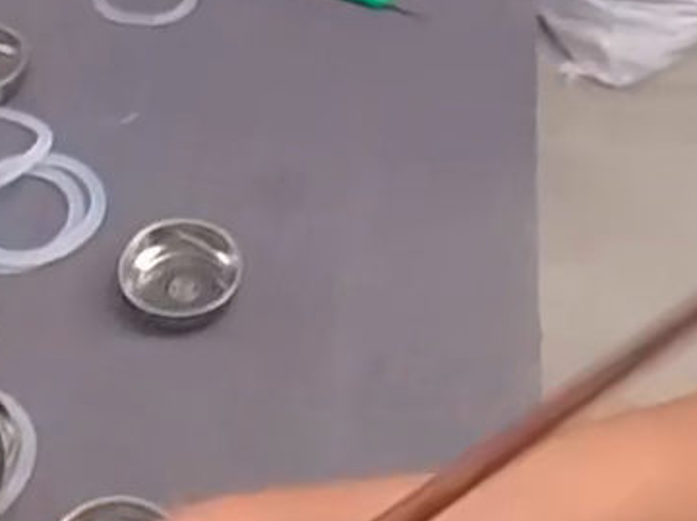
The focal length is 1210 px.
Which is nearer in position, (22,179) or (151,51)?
(22,179)

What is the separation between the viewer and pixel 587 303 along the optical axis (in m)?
1.361

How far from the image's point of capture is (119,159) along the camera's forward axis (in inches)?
19.76

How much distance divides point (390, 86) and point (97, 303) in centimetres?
16.5

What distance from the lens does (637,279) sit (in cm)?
138.5

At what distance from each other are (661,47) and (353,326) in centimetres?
121.9

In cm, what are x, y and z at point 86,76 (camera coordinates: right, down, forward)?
(-11.8, -8.3, 53.8)

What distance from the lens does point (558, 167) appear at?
1.558 metres

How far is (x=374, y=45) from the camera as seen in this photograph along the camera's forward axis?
21.95 inches

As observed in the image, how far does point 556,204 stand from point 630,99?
16.9 cm

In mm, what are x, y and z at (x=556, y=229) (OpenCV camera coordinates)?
(263, -39, 1540)

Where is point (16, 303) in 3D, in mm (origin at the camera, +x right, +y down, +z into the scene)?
(-126, 16, 458)

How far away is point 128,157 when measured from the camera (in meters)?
0.502

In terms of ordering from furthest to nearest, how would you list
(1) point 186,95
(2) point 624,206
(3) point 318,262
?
1. (2) point 624,206
2. (1) point 186,95
3. (3) point 318,262

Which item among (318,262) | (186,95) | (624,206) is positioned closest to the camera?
(318,262)

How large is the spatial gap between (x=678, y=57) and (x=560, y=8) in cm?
16.6

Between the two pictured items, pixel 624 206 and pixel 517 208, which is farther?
pixel 624 206

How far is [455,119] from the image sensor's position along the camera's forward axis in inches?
20.78

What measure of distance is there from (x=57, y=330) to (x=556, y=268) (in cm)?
98.3

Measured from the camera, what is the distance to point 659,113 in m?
1.568

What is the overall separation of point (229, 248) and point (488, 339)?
104 millimetres

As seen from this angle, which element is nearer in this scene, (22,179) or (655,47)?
(22,179)

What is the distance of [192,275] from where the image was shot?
467 mm
